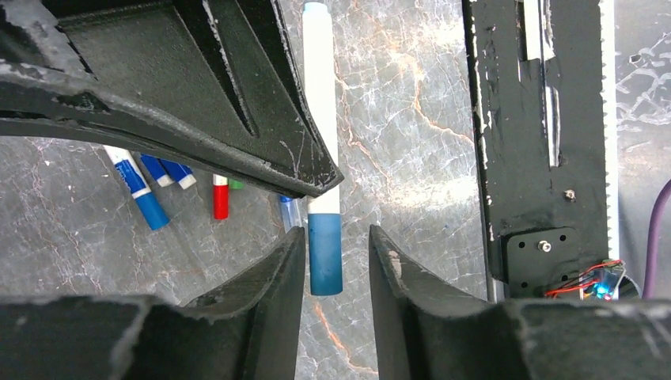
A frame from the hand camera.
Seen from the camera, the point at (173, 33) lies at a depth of 0.094 meters.
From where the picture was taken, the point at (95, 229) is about 0.299 meters away.
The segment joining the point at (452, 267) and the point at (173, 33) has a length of 0.301 meters.
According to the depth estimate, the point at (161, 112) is 0.085 meters from the camera.
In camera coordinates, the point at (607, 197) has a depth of 0.321 meters.
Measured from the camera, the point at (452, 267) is 0.325 meters away.
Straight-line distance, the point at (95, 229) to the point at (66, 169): 0.057 meters.
